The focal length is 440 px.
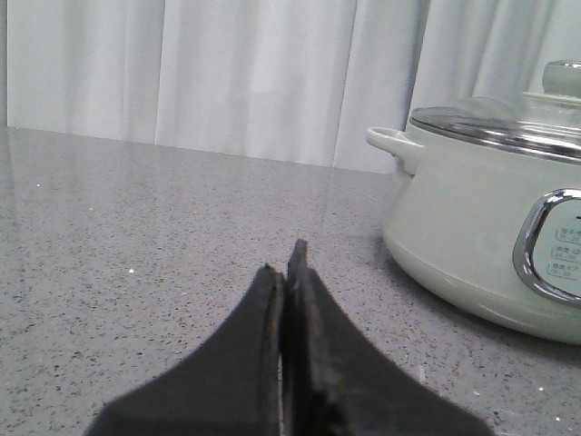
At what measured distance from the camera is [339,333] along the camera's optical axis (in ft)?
0.258

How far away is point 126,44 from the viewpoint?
724mm

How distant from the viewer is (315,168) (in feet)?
2.504

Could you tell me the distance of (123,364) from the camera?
0.245 metres

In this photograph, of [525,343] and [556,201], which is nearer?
[556,201]

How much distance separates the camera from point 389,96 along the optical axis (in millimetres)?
748

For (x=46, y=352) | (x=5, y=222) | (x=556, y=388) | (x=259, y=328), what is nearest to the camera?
(x=259, y=328)

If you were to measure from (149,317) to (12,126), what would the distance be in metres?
0.657

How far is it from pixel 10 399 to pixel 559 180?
1.051 ft

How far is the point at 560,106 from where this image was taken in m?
0.341

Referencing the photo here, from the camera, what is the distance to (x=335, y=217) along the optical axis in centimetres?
52.6

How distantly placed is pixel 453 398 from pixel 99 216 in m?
0.354

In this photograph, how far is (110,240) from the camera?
39.7 cm

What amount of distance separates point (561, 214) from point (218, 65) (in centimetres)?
59.3

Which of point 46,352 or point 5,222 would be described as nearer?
point 46,352

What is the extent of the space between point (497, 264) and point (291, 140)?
20.57 inches

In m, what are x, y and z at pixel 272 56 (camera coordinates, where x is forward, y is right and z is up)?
(0.737, -0.031, 0.233)

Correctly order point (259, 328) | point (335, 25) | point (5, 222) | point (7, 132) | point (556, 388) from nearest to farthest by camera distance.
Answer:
point (259, 328)
point (556, 388)
point (5, 222)
point (335, 25)
point (7, 132)

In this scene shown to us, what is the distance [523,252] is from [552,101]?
0.134 m

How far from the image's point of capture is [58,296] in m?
0.302

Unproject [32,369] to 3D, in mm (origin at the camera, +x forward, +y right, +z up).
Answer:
(233, -135, -89)

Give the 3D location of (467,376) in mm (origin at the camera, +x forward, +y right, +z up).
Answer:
(270, 106, -107)
